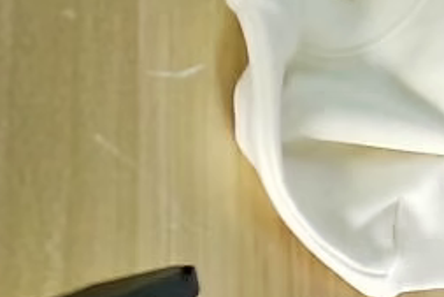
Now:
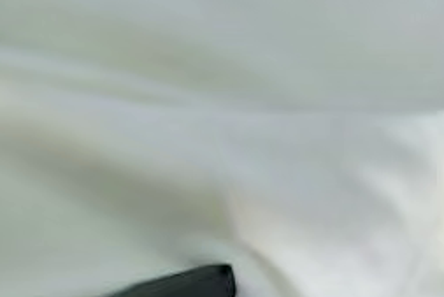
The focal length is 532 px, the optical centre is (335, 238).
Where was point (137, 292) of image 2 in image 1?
on the gripper
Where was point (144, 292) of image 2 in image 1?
on the gripper
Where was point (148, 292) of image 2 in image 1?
on the gripper
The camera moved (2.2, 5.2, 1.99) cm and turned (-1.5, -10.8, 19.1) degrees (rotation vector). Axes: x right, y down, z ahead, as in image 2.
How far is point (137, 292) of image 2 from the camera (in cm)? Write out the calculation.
In image 1: it moves with the camera, so can't triangulate
Depth by eye ≈ 7.8 cm
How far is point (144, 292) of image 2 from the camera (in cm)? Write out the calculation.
In image 1: it moves with the camera, so can't triangulate
Depth by eye ≈ 7.8 cm
